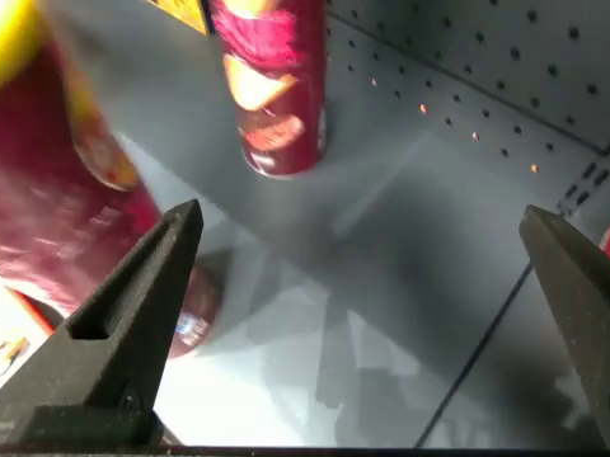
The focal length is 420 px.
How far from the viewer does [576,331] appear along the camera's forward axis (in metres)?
0.088

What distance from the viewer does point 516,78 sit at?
288 mm

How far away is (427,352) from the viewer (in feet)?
0.874

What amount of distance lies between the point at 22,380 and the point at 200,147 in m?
0.306

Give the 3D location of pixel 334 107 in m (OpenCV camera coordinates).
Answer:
(0.027, -0.110, 0.376)

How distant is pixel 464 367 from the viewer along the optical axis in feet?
0.854

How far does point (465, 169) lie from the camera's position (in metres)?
0.343

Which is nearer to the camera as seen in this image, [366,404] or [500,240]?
[366,404]

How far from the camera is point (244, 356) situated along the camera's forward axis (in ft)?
0.884

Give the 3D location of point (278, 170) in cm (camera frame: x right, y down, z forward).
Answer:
(-2.0, -4.6, 33.2)

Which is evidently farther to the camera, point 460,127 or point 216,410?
point 460,127

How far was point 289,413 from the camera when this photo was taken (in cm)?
25.1

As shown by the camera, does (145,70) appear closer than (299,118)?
No

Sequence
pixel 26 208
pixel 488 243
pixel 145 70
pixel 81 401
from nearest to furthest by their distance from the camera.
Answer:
1. pixel 81 401
2. pixel 26 208
3. pixel 488 243
4. pixel 145 70

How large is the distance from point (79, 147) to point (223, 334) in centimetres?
17.5

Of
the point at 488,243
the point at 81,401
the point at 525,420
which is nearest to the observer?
the point at 81,401

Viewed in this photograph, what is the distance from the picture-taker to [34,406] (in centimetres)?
6.4

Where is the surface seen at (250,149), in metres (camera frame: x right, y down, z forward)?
(-0.041, -0.061, 0.322)

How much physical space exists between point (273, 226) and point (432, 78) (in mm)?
177

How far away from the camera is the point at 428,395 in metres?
0.252

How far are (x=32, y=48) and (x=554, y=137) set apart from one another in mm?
322

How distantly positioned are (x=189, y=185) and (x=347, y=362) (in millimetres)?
183

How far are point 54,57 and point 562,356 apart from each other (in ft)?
1.005
